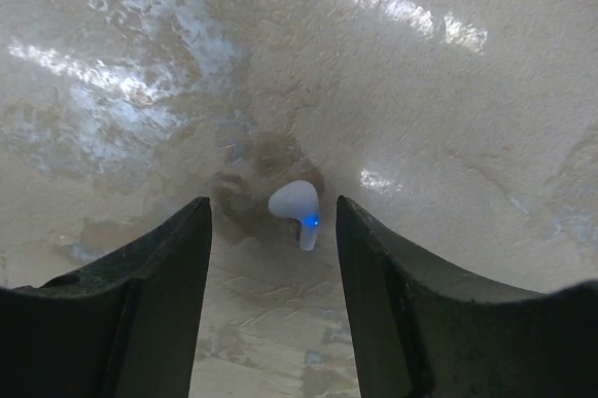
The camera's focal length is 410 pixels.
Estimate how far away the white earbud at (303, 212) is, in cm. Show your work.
Actual size ≈ 2.2 cm
Edge pixels: (282, 187), (316, 228)
Size in the image = √((316 − 282)² + (228 − 187)²) = 53 px
Depth = focal length × actual size / size in the image = 410 × 2.2 / 53 = 17.0 cm
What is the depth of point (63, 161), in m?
0.15
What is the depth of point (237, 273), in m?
0.17
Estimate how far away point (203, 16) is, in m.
0.14
